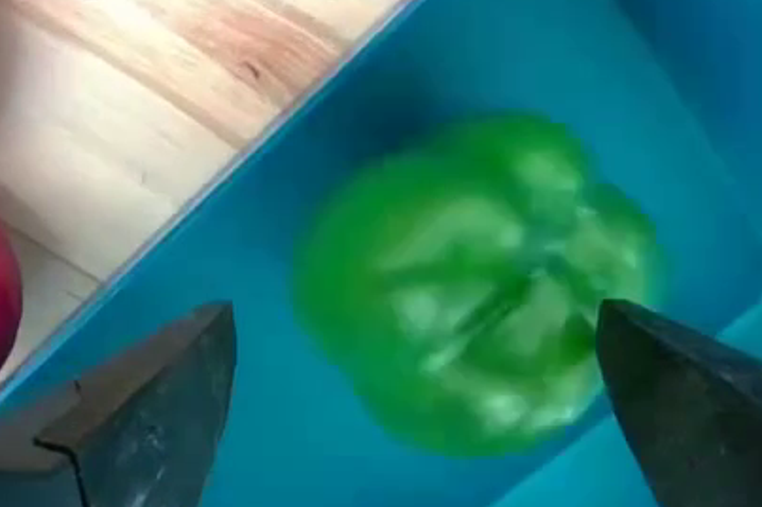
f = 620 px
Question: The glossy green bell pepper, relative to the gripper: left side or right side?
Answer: right

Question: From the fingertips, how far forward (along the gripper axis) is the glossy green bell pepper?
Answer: approximately 1.0 inches

